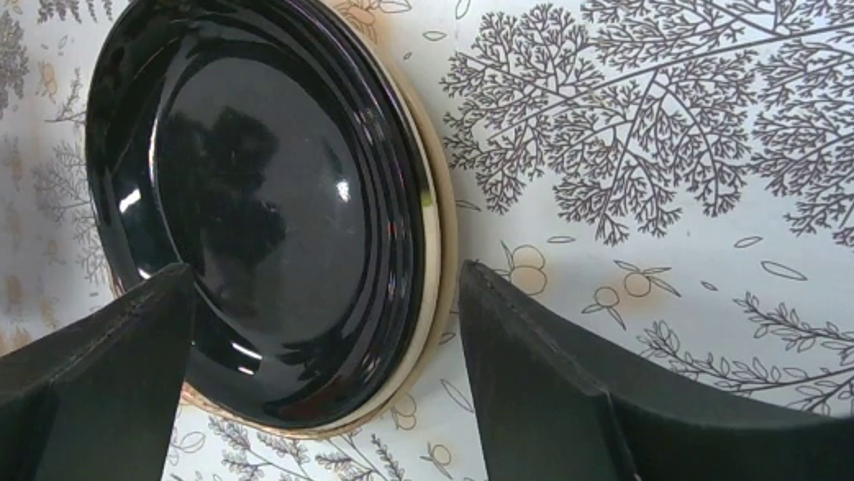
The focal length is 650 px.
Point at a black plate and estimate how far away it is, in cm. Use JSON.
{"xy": [256, 155], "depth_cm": 21.0}
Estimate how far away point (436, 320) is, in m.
0.182
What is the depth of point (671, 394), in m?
0.074
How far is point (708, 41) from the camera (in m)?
0.155
